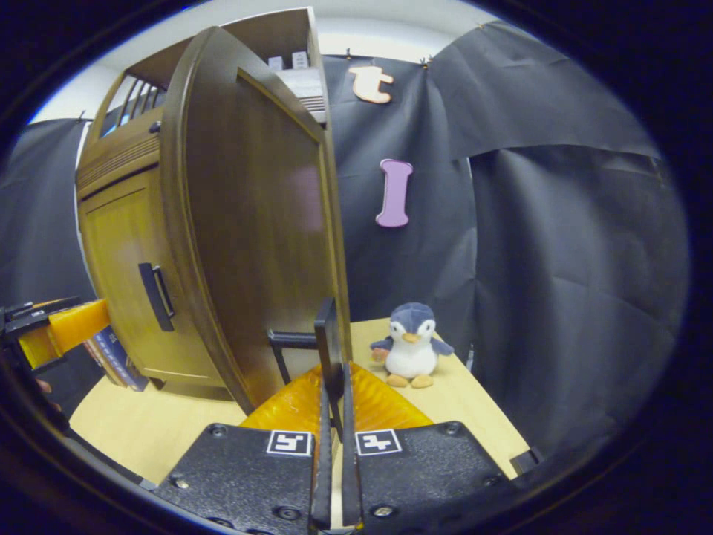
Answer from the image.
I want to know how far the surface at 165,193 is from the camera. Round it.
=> Looks like 3 inches.
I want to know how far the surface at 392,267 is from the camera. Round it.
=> Looks like 39 inches.
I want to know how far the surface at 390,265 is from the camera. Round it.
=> Looks like 38 inches.
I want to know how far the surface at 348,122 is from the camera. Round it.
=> Looks like 30 inches.
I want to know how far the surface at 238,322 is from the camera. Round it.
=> Looks like 5 inches.
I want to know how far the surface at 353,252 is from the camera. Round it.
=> Looks like 37 inches.
